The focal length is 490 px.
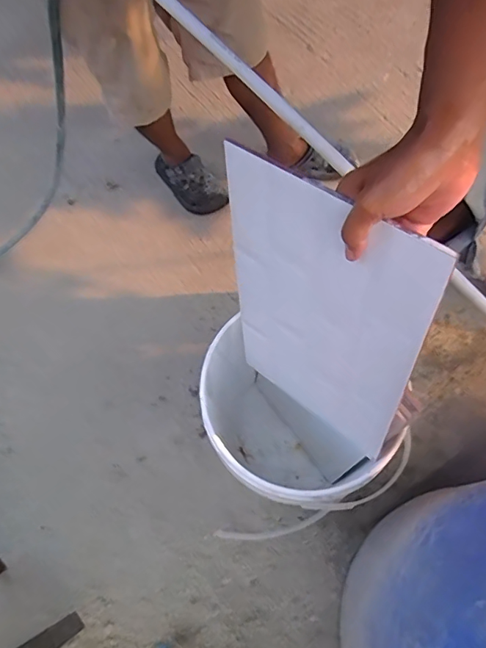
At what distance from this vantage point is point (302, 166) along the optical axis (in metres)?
1.275

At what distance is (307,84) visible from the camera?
4.970 feet

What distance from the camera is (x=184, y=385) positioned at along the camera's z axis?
109.4cm

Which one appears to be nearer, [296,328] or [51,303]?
[296,328]

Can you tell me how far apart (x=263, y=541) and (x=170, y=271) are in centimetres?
65.8

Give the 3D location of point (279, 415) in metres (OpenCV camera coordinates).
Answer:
(0.076, 0.190, 1.009)

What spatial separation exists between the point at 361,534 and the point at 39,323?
2.843 feet

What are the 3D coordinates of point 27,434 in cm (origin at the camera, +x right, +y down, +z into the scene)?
(-47.6, 24.4, 107.3)

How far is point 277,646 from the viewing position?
33.98 inches

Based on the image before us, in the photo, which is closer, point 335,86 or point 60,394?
point 60,394

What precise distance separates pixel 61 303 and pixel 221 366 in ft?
2.053

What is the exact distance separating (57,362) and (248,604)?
0.669 metres

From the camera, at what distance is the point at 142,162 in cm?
137.6

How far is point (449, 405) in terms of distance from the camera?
3.446 ft

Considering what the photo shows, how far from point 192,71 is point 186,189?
31.5 cm

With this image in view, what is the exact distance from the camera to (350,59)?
1.524 meters

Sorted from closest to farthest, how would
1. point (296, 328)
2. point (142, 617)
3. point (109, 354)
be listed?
1. point (296, 328)
2. point (142, 617)
3. point (109, 354)

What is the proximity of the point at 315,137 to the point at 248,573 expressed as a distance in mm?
785

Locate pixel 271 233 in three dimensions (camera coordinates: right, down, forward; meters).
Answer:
(0.030, -0.094, 0.506)

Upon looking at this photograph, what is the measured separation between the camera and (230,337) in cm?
74.4

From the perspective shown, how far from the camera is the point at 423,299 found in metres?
0.411

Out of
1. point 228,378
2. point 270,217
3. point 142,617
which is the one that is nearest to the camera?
point 270,217

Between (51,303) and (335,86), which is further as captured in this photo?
(335,86)
